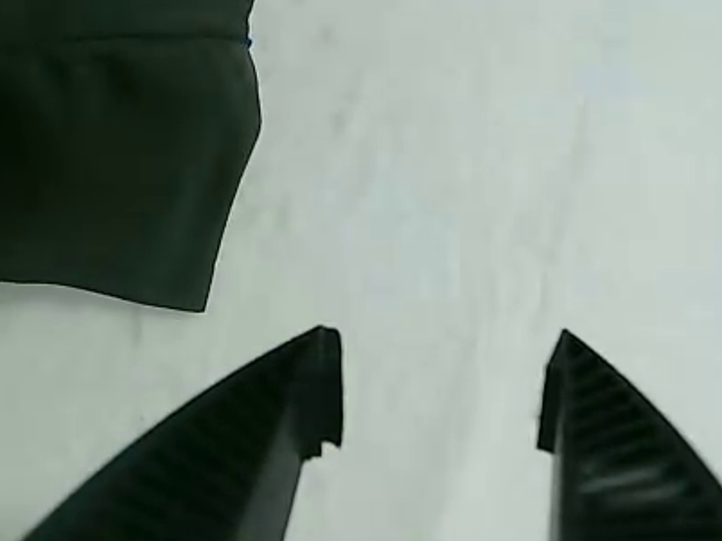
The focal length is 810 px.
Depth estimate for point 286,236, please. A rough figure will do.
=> 31 centimetres.
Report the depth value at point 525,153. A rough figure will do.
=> 33 centimetres.
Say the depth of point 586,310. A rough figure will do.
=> 33 centimetres.
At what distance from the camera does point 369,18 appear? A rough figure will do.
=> 33 centimetres.
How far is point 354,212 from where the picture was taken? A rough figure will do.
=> 32 centimetres.
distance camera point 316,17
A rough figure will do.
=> 32 centimetres.
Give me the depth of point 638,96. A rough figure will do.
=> 34 centimetres.
